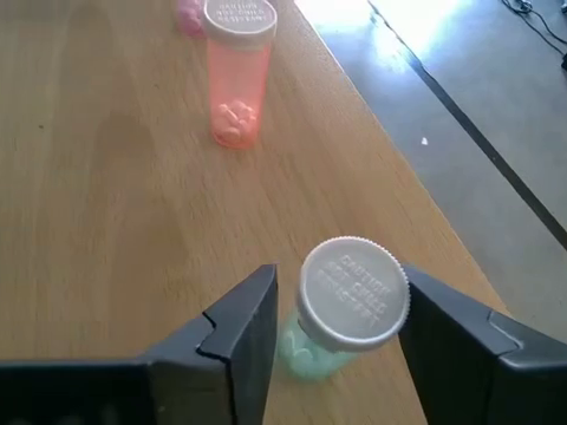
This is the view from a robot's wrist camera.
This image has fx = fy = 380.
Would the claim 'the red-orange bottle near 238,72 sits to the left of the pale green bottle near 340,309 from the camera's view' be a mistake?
No
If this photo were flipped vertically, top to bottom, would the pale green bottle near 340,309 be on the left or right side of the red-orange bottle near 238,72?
Right
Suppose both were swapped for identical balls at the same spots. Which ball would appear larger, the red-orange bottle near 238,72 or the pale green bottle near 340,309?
The pale green bottle
